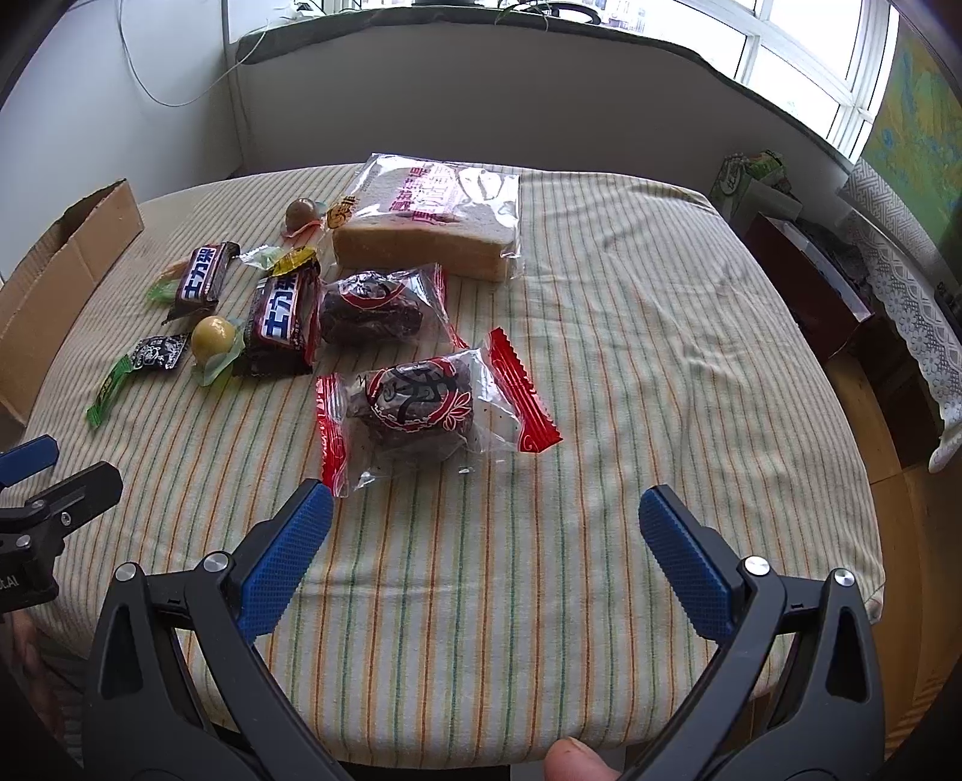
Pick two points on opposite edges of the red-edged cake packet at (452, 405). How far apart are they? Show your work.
Actual span ≈ 8.2 cm
Edges: (318, 435), (533, 387)
Span in pixels = √((533 − 318)² + (435 − 387)²) = 220 px
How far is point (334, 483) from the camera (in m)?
0.117
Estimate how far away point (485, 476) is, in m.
0.138
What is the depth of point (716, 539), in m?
0.072
